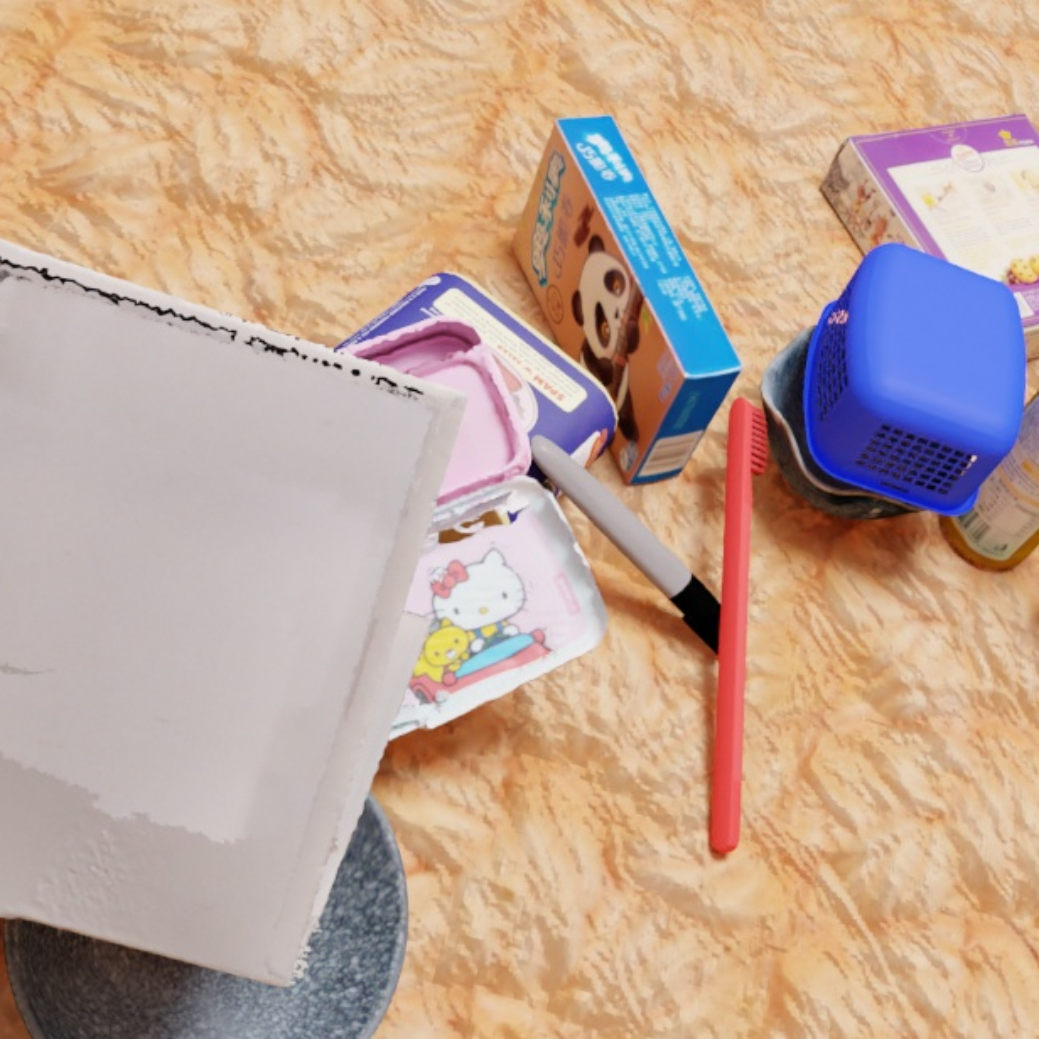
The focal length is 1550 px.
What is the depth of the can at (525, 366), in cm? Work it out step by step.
Edge pixels: (362, 325), (611, 443)
True size ≈ 12.1 cm
Size in pixels = sqrt((611 - 362)^2 + (443 - 325)^2) = 276 px
Distance = focal length * true size / size in pixels = 1550 * 12.1 / 276 = 68.0 cm
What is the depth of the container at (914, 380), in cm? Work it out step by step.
Edge pixels: (914, 249), (914, 507)
True size ≈ 12.0 cm
Size in pixels = 507 - 249 = 258 px
Distance = focal length * true size / size in pixels = 1550 * 12.0 / 258 = 72.1 cm
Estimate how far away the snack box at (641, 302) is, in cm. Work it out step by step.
Edge pixels: (548, 139), (696, 446)
True size ≈ 16.0 cm
Size in pixels = sqrt((696 - 548)^2 + (446 - 139)^2) = 341 px
Distance = focal length * true size / size in pixels = 1550 * 16.0 / 341 = 72.7 cm
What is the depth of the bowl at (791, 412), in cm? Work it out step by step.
Edge pixels: (787, 344), (889, 518)
True size ≈ 9.9 cm
Size in pixels = sqrt((889 - 787)^2 + (518 - 344)^2) = 202 px
Distance = focal length * true size / size in pixels = 1550 * 9.9 / 202 = 76.0 cm
